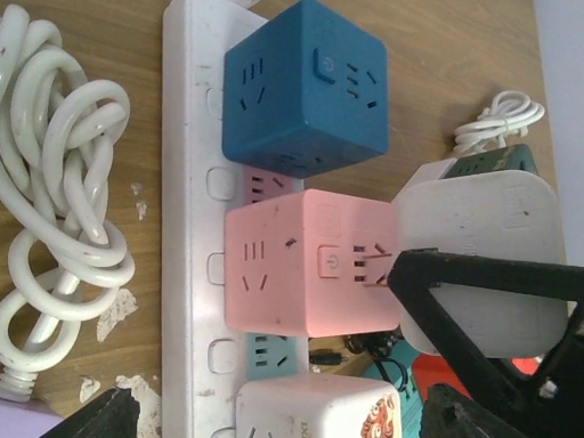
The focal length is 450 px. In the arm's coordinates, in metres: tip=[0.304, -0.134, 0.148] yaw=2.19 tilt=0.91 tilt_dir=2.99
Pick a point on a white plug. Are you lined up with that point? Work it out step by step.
White plug: at (318, 436)
Spot straight below the gripper: (71, 370)
Offset right in the image: about 0.066 m
Offset up in the image: about -0.025 m
Image right, in the arm's axes = (cos(yaw), sin(yaw)) = (cos(2.19), sin(2.19)) = (-0.580, 0.814)
Image up, in the arm's axes = (-sin(yaw), cos(yaw)) = (-0.814, -0.580)
Move = offset right * image right + offset up * image up = 0.066 * (-0.580, 0.814) + (-0.025) * (-0.814, -0.580) = (-0.018, 0.068) m
New position = tip + move = (0.304, -0.134) + (-0.018, 0.068) = (0.286, -0.066) m
Length of the move = sqrt((-0.018)^2 + 0.068^2) = 0.070 m
Lined up (within 0.02 m)? 0.070 >= 0.02, so no
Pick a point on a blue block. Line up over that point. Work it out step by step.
Blue block: at (306, 103)
Spot straight below the gripper: (71, 370)
Offset right in the image: about 0.057 m
Offset up in the image: about 0.107 m
Image right, in the arm's axes = (cos(yaw), sin(yaw)) = (cos(2.19), sin(2.19)) = (-0.580, 0.814)
Image up, in the arm's axes = (-sin(yaw), cos(yaw)) = (-0.814, -0.580)
Move = offset right * image right + offset up * image up = 0.057 * (-0.580, 0.814) + 0.107 * (-0.814, -0.580) = (-0.120, -0.016) m
New position = tip + move = (0.304, -0.134) + (-0.120, -0.016) = (0.184, -0.150) m
Length of the move = sqrt((-0.120)^2 + (-0.016)^2) = 0.121 m
Lined up before the move (within 0.02 m)? 0.121 >= 0.02, so no
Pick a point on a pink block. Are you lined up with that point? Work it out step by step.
Pink block: at (308, 266)
Spot straight below the gripper: (71, 370)
Offset right in the image: about 0.059 m
Offset up in the image: about 0.040 m
Image right, in the arm's axes = (cos(yaw), sin(yaw)) = (cos(2.19), sin(2.19)) = (-0.580, 0.814)
Image up, in the arm's axes = (-sin(yaw), cos(yaw)) = (-0.814, -0.580)
Move = offset right * image right + offset up * image up = 0.059 * (-0.580, 0.814) + 0.040 * (-0.814, -0.580) = (-0.067, 0.025) m
New position = tip + move = (0.304, -0.134) + (-0.067, 0.025) = (0.237, -0.109) m
Length of the move = sqrt((-0.067)^2 + 0.025^2) = 0.072 m
Lined up (within 0.02 m)? 0.072 >= 0.02, so no
